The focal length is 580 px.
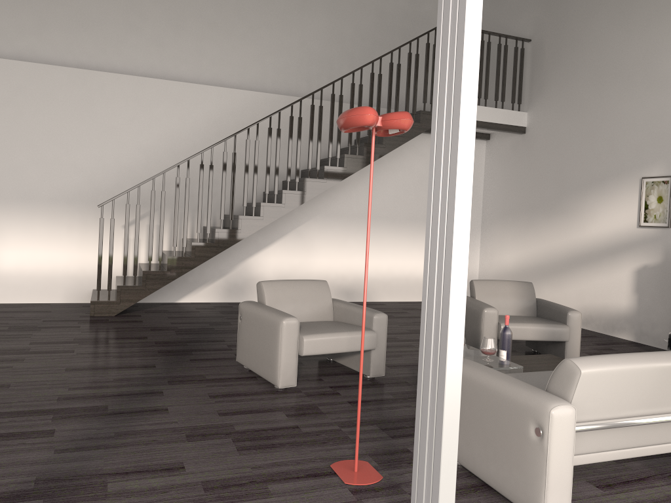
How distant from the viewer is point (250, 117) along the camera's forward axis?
27.0 feet

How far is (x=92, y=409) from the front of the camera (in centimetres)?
361

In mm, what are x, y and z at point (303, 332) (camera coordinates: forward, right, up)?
(4266, -238, -760)

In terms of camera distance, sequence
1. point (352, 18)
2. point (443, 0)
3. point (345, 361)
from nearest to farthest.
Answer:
point (443, 0)
point (345, 361)
point (352, 18)

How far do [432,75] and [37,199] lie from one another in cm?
546

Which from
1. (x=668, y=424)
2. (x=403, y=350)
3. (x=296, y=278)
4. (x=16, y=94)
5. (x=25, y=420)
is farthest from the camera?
(x=296, y=278)

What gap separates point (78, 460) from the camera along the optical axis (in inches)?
113

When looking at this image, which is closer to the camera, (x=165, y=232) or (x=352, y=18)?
(x=165, y=232)

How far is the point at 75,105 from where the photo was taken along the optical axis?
291 inches

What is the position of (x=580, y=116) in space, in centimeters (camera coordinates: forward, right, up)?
(772, 326, 149)

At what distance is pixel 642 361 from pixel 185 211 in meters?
5.46

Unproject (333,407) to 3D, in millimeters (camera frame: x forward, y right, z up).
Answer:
(3875, -15, -1193)

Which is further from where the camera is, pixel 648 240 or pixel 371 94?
pixel 371 94

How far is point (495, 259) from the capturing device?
9.29m

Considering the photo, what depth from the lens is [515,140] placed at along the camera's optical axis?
29.4 ft

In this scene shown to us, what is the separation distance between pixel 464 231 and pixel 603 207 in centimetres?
640

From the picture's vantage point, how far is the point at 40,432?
3200mm

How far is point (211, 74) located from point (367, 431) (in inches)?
272

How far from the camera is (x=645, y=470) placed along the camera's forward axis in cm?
311

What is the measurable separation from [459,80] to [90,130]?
22.5 ft

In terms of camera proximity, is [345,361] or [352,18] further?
[352,18]

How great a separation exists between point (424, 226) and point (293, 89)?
308 cm

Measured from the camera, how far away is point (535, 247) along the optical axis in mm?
8449
